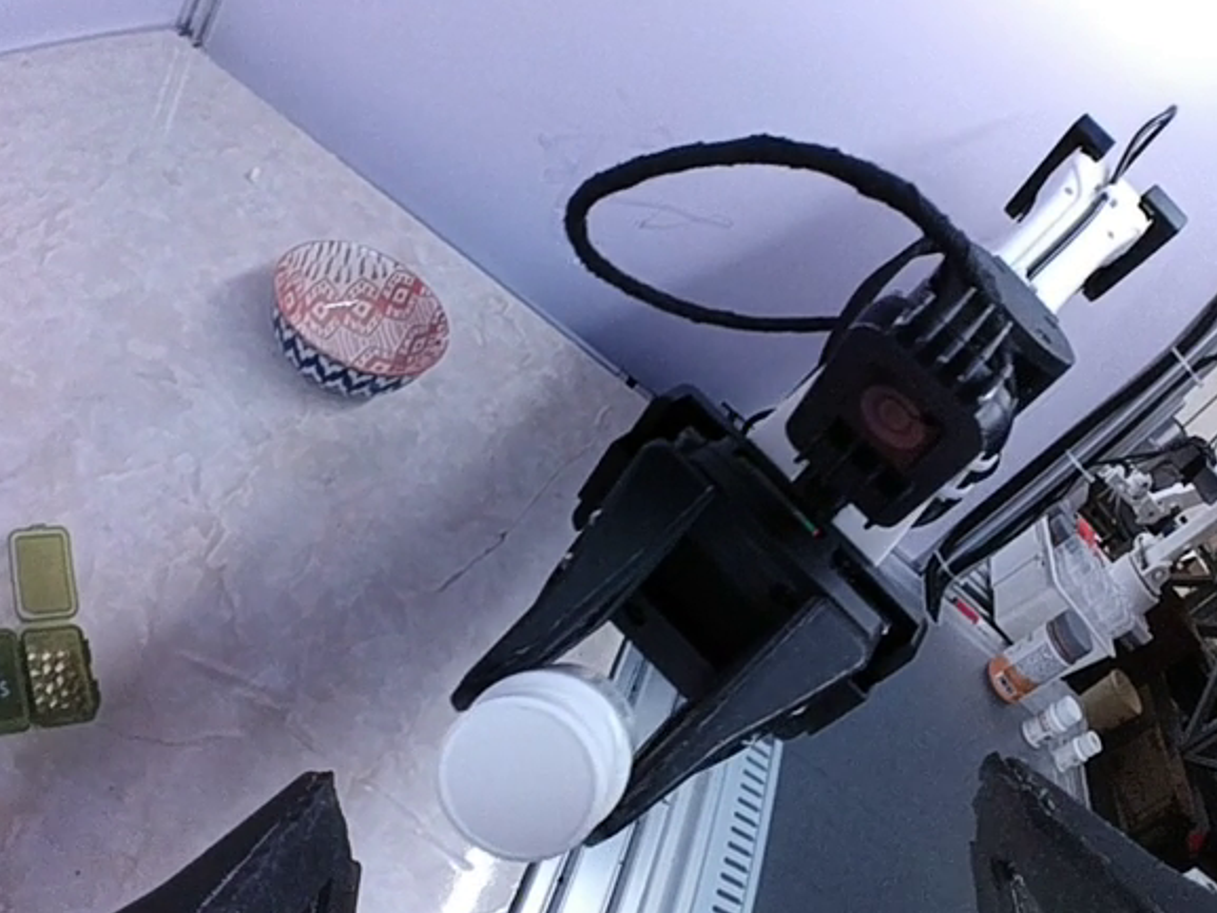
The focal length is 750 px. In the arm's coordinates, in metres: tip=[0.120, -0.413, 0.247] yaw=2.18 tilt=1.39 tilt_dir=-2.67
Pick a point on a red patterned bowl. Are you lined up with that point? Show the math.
Red patterned bowl: pixel (361, 325)
Spot straight below the gripper: (582, 857)
Error right in the picture ≈ -0.080 m
Error up in the picture ≈ 0.375 m
Picture right, in the arm's axes = (cos(yaw), sin(yaw)) = (cos(2.18), sin(2.18)) = (-0.572, 0.820)
Picture up, in the arm's axes = (-sin(yaw), cos(yaw)) = (-0.820, -0.572)
Move = error right · picture right + error up · picture up = -0.080 · (-0.572, 0.820) + 0.375 · (-0.820, -0.572) = (-0.262, -0.280) m
Target = tip + move = (0.120, -0.413) + (-0.262, -0.280) = (-0.142, -0.693) m
Length of the move = √((-0.262)² + (-0.280)²) = 0.383 m
Lined up (within 0.02 m)? 0.383 ≥ 0.02, so no
